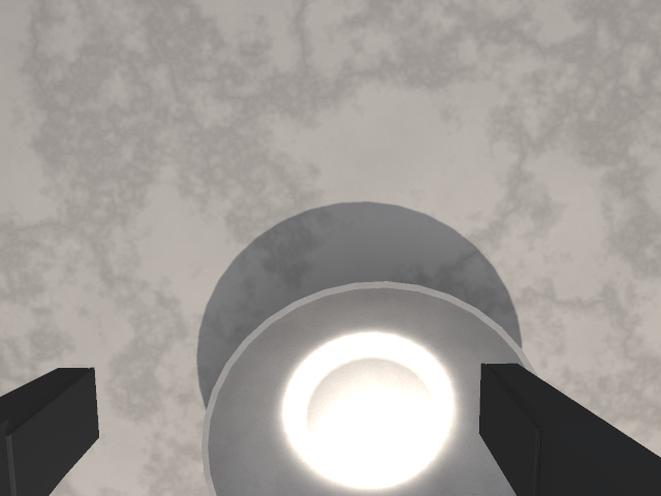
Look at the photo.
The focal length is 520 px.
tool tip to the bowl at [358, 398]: 162 millimeters
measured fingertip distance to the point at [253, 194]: 156 millimeters
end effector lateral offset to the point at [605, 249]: Right by 152 millimeters
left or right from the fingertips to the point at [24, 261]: Left
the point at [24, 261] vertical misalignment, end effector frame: Up by 10 millimeters
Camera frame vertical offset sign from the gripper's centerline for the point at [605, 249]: Up
